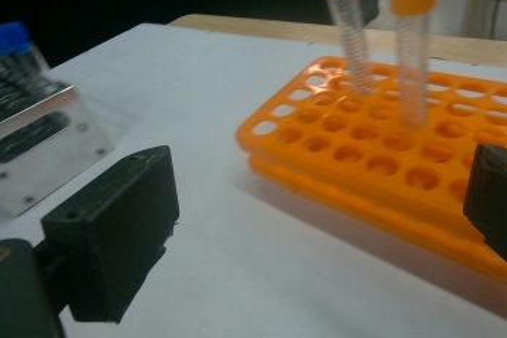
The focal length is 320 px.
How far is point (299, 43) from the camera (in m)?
0.437
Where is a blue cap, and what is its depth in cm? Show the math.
Position in the image: (6, 36)
Endpoints: (9, 22), (9, 53)
Apparent size = 53 - 22 = 31 px
Actual size ≈ 2.6 cm
Distance = focal length * actual size / apparent size = 320 * 2.6 / 31 = 26.8 cm
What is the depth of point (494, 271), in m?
0.158
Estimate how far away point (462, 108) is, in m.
0.208
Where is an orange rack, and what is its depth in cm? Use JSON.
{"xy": [325, 138], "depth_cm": 20.7}
